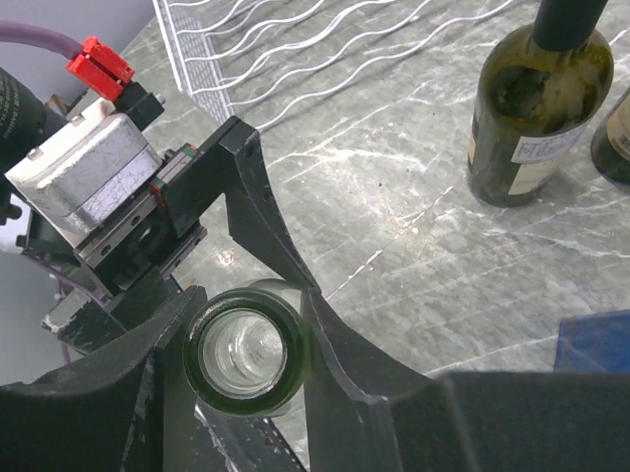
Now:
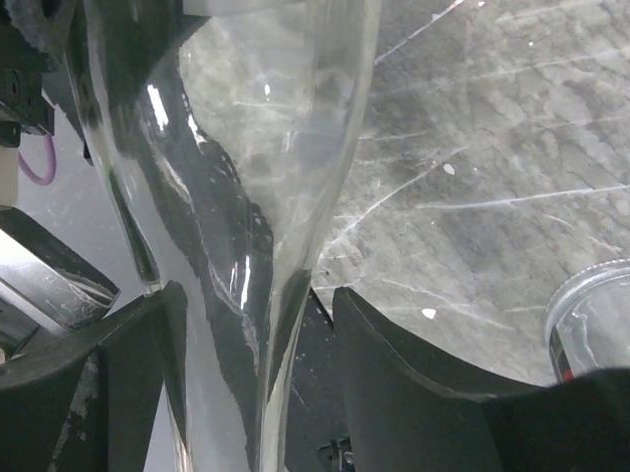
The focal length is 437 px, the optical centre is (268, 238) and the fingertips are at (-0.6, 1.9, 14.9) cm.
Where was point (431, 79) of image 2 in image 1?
[355, 309]
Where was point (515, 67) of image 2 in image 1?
[398, 298]
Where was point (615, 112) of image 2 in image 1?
[456, 316]
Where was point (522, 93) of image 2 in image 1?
[406, 311]
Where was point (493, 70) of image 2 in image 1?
[387, 301]
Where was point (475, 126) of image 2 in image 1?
[386, 332]
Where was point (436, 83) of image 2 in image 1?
[358, 311]
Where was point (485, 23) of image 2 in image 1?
[376, 278]
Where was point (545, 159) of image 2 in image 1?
[429, 347]
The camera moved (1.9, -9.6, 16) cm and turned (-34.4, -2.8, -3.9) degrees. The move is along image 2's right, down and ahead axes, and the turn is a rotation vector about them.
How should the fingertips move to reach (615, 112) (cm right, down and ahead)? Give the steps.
Match in image 1: (456, 316)
Lens distortion: small
With the camera's turn undone = (456, 316) rotated by (34.4, 2.8, 3.9) degrees = (500, 55)
Shift in x = 500 - 615 = -115 px
Pixels from centre = 500 - 268 = 232 px
Depth = (focal length * move right - pixels from centre * move ahead) / shift = (437 * 1.9 - 232 * 16) / (-115) = (830.3 - 3712) / (-115) = -2881.7 / (-115) = 25.1 cm
Right of the camera: about 20.3 cm
Down from the camera: about -7.3 cm
From the fingertips = (right, down, depth) - fingertips = (20.3, -7.3, 25.1) - (-0.6, 1.9, 14.9) = (20.9, -9.2, 10.2) cm
Between the fingers? no
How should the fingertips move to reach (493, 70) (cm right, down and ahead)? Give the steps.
Match in image 1: (387, 301)
Lens distortion: small
With the camera's turn undone = (387, 301) rotated by (34.4, 2.8, 3.9) degrees = (428, 32)
Shift in x = 428 - 493 = -65 px
Pixels from centre = 428 - 268 = 160 px
Depth = (focal length * move right - pixels from centre * move ahead) / shift = (437 * 1.9 - 160 * 16) / (-65) = (830.3 - 2560) / (-65) = -1729.7 / (-65) = 26.6 cm
Right of the camera: about 13.9 cm
Down from the camera: about -10.3 cm
From the fingertips = (right, down, depth) - fingertips = (13.9, -10.3, 26.6) - (-0.6, 1.9, 14.9) = (14.5, -12.2, 11.7) cm
Between the fingers? no
